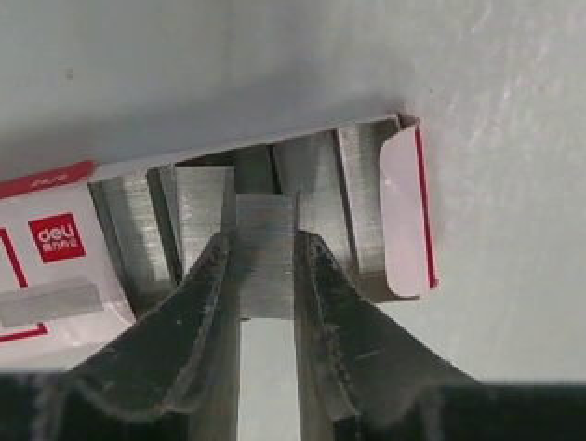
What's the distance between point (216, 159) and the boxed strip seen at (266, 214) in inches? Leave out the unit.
0.6

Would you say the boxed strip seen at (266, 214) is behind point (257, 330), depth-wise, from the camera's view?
No.

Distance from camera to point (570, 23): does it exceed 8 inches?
No.

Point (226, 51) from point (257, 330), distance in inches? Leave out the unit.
2.6

